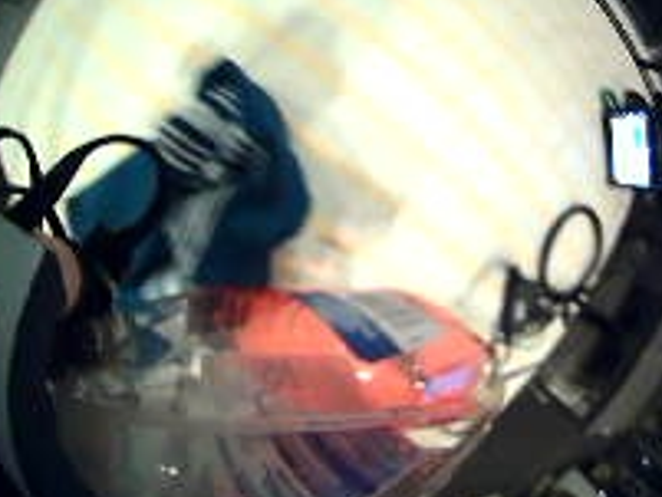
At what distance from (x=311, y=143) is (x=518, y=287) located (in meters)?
0.307

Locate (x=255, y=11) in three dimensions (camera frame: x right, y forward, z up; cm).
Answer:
(-8.7, 19.7, 23.7)

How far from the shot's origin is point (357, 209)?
0.263 metres

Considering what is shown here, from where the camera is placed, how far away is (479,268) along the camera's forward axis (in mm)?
293

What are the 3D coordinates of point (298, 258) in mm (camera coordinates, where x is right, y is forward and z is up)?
(-33, 273, -10)

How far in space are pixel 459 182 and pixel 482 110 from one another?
9.0cm

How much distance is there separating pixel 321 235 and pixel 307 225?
0.054 feet

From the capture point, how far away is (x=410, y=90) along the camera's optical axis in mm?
231

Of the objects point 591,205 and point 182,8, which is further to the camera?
point 591,205

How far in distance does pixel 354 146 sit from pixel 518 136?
20.6cm

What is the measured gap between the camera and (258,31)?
20.4cm

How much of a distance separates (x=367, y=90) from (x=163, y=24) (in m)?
0.250

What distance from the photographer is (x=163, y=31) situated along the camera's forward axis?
0.193 m

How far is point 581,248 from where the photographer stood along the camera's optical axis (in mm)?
306

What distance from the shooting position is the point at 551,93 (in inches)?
9.24

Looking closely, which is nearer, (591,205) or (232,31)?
(232,31)

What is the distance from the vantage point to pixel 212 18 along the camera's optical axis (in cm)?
19.5

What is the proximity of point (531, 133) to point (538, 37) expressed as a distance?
15.1 cm

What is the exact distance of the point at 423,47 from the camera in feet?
0.715

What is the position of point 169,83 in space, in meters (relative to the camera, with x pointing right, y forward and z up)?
(-0.174, 0.213, 0.161)

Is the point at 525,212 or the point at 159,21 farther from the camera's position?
the point at 525,212
